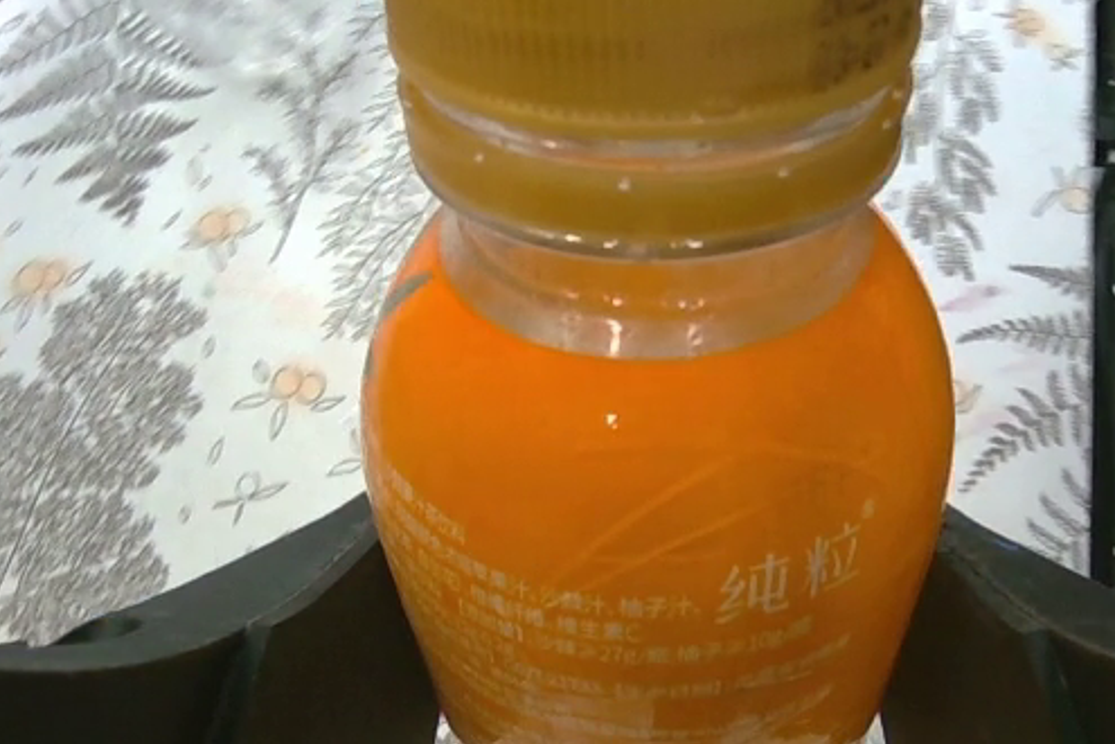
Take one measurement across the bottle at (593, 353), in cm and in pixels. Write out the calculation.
Physical size: about 5.5 cm
Edges: (370, 353), (944, 353)
Size in the image = 944 - 370 = 574 px
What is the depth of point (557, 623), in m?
0.07
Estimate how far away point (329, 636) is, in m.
0.09
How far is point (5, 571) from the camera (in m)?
0.25
